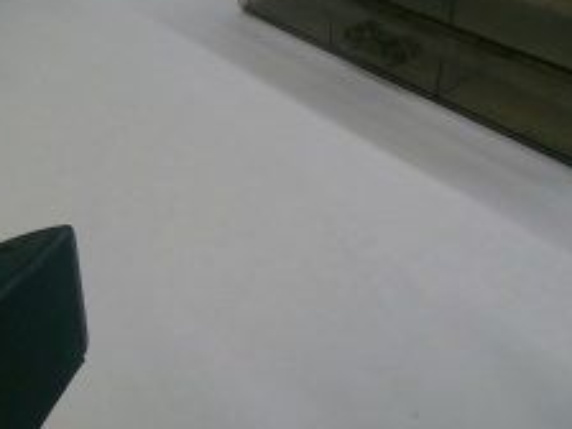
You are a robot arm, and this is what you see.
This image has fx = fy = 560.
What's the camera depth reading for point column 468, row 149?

23.4 cm

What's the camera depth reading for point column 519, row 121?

23.0 cm

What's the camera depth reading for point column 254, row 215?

20.8 cm

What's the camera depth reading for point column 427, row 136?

24.1 cm

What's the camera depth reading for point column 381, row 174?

22.3 cm

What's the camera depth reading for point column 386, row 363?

15.9 cm

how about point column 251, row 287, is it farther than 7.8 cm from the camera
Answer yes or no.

yes

